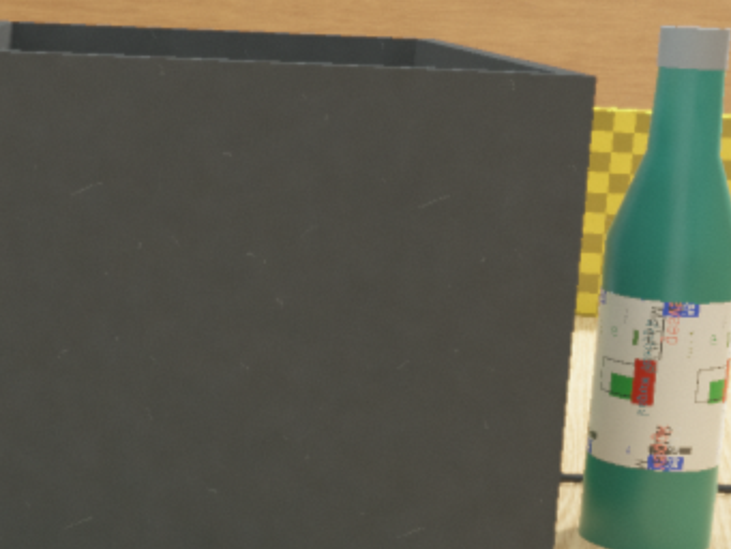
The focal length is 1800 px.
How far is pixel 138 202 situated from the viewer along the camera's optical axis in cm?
52.8

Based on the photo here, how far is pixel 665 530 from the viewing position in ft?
2.653

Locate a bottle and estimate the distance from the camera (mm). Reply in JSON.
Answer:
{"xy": [665, 320], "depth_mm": 794}

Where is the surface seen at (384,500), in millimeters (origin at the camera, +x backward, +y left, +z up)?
(-553, -6, -70)

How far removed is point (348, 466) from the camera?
21.63 inches

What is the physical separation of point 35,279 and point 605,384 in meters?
0.354

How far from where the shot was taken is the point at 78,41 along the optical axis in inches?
31.64

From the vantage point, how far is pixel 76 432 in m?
0.537

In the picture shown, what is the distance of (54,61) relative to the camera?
1.702 feet

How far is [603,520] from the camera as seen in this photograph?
81.8 cm

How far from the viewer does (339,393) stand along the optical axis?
0.545m

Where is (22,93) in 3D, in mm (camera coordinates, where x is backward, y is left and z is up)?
(-519, 99, 53)
